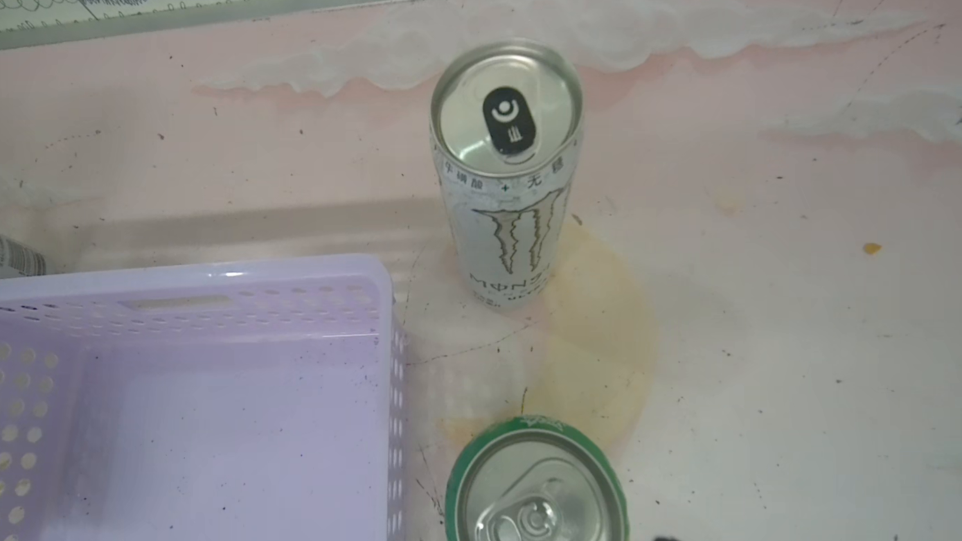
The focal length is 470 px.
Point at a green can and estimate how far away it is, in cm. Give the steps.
Location: (533, 508)
Opposite edges: (446, 518), (626, 518)
Span in the image = 626 - 446 = 180 px
Physical span ≈ 5.9 cm
Distance from the camera = focal length × physical span / span in the image = 470 × 5.9 / 180 = 15.4 cm
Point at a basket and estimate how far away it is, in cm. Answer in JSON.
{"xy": [150, 413], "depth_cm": 31.0}
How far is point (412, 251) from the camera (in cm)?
31.5
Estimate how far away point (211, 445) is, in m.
0.30
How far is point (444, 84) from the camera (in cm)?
17.2
